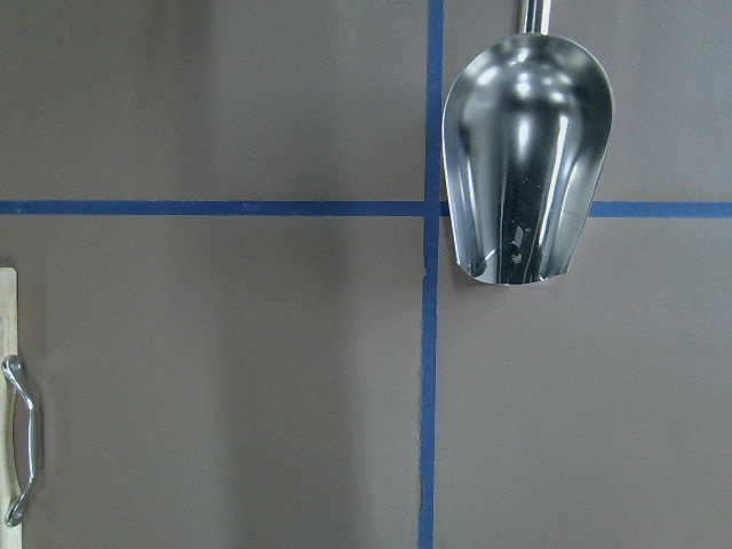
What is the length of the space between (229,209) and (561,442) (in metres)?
0.27

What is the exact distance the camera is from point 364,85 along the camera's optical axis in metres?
0.35

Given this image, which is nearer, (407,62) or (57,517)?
(407,62)

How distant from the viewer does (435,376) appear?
35.6 centimetres

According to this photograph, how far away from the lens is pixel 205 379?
36.7 centimetres

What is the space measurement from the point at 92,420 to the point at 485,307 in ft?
0.94

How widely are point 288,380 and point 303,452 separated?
0.05 m

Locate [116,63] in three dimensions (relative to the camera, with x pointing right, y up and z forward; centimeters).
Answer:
(-17.3, 14.5, 36.4)

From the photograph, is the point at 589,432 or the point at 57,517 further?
the point at 57,517

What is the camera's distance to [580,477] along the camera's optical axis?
351mm

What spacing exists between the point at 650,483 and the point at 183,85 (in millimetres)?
412

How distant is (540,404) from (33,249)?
1.201 ft

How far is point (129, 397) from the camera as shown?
371mm

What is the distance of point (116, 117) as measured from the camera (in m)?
0.36

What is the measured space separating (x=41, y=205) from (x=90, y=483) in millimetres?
200

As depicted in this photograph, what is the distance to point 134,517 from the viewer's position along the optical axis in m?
0.37

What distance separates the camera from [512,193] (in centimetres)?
32.3

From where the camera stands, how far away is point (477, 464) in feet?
1.17

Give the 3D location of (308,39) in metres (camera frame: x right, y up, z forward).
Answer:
(-0.040, 0.157, 0.355)

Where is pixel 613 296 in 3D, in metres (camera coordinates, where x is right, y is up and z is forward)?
(0.161, -0.016, 0.346)
